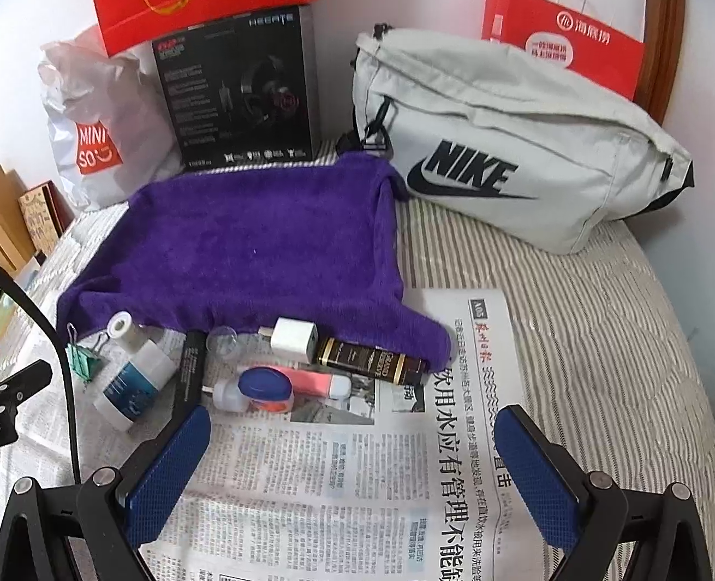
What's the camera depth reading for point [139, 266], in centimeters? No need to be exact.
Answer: roughly 32 centimeters
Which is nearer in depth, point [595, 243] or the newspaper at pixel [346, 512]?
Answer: the newspaper at pixel [346, 512]
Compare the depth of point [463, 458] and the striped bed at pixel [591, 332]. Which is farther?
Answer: the striped bed at pixel [591, 332]
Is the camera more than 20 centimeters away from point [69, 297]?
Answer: yes
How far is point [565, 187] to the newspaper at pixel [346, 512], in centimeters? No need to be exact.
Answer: roughly 33 centimeters
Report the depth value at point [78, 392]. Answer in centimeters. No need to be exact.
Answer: roughly 23 centimeters
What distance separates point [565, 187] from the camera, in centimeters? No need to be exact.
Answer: roughly 27 centimeters
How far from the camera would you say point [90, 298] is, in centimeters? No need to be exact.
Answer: roughly 26 centimeters
